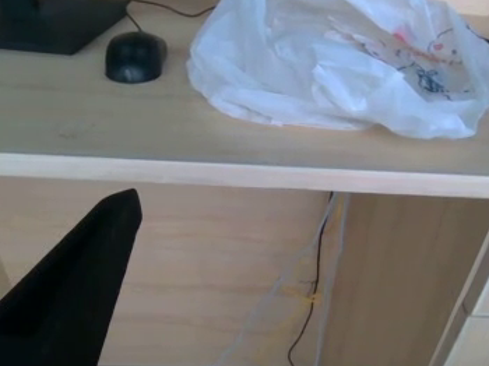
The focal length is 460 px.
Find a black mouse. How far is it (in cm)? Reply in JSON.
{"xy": [137, 48], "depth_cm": 41.9}
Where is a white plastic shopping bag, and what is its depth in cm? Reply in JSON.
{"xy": [330, 50], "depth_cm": 29.9}
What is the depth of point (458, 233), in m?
0.427
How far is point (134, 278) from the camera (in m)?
1.029
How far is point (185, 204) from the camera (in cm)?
90.1
